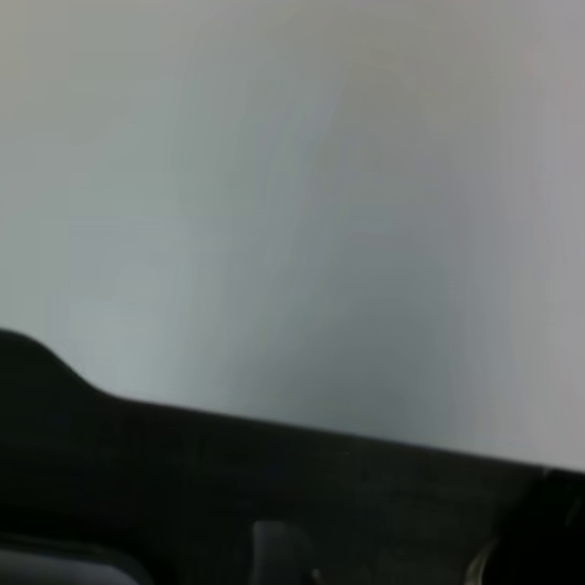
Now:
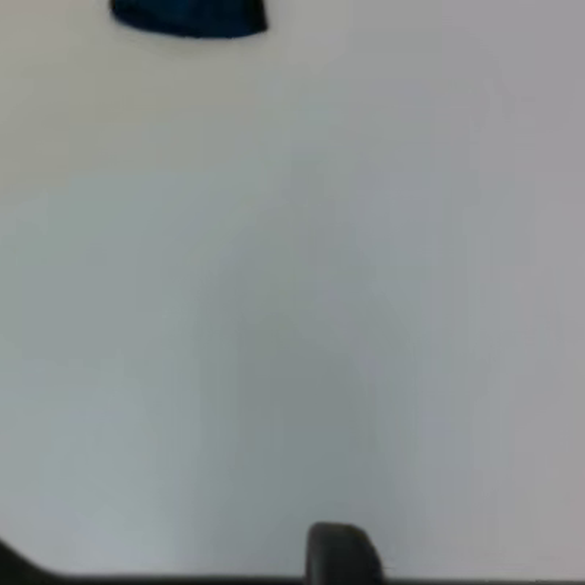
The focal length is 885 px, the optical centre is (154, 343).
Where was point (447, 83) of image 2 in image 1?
out of view
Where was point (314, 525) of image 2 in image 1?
[375, 393]
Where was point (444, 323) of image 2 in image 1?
[569, 188]
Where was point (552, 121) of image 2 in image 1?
out of view
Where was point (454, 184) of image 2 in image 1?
out of view
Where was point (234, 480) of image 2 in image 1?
[300, 334]
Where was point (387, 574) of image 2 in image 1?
[440, 451]
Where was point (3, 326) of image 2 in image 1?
[71, 122]
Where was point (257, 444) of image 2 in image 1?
[332, 299]
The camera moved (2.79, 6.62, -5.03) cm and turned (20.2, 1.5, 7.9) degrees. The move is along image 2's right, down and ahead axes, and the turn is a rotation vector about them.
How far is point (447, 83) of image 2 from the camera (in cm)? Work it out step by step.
In image 1: out of view, so can't triangulate
Depth by eye ≈ 55.7 cm
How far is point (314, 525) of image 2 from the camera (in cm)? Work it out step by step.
In image 1: (375, 393)
Lens distortion: small
Without the rotation = (375, 393) rotated by (-20.2, -1.5, -7.9) degrees = (395, 691)
Parallax in y = 691 − 525 = 166 px
Pixels from centre = 691 − 343 = 348 px
Depth = (focal length × move down − pixels from centre × move ahead) ÷ parallax = (885 × 6.62 − 348 × (-5.03)) ÷ 166 = (5858.7 − (-1750.44)) ÷ 166 = 7609.14 ÷ 166 = 45.8 cm
